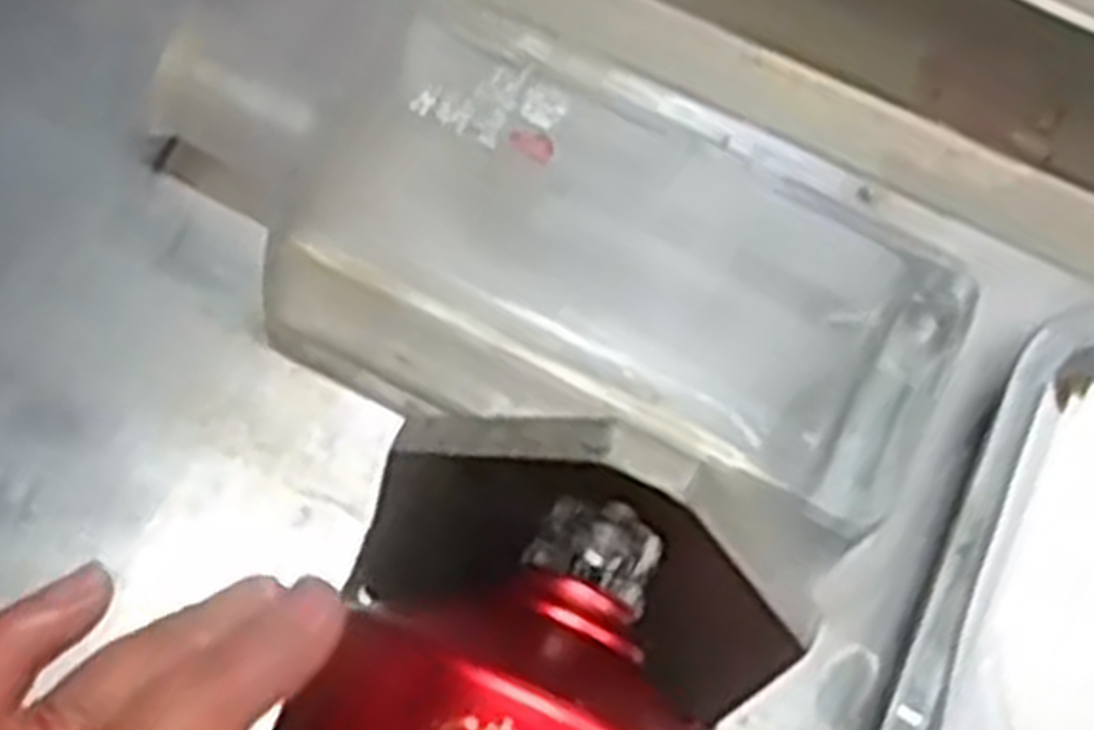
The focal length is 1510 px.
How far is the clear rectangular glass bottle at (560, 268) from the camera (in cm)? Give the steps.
Edge pixels: (154, 81), (929, 418)
Actual size ≈ 23.5 cm
Size in the image = √((929 − 154)² + (418 − 81)²) = 845 px
Depth = focal length × actual size ÷ size in the image = 1510 × 23.5 ÷ 845 = 42.0 cm
